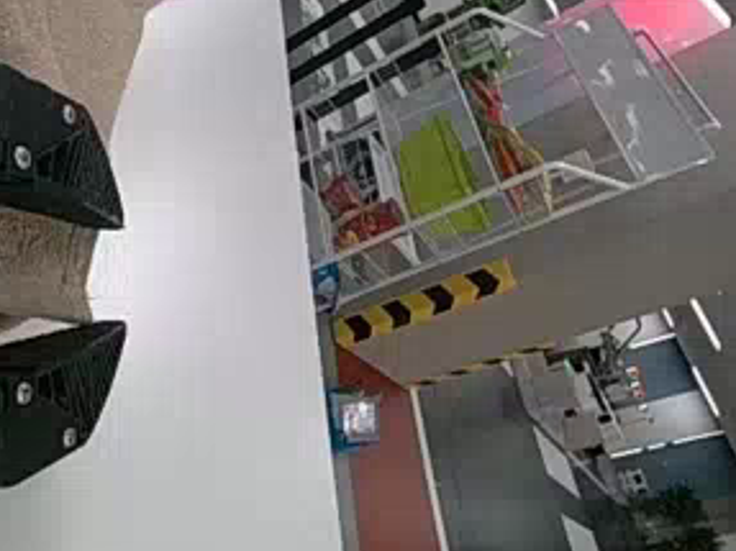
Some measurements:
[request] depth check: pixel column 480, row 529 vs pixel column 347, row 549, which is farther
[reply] Pixel column 480, row 529 is further.
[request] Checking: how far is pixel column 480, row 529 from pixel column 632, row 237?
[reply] Around 2.12 m, point to point.
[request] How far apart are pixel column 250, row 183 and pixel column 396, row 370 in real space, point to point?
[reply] About 2.41 m apart.
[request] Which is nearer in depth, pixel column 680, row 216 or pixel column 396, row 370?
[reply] Should be pixel column 680, row 216.
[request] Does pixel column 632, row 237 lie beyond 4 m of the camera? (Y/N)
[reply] N
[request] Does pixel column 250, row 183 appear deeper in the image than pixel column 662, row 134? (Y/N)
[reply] N
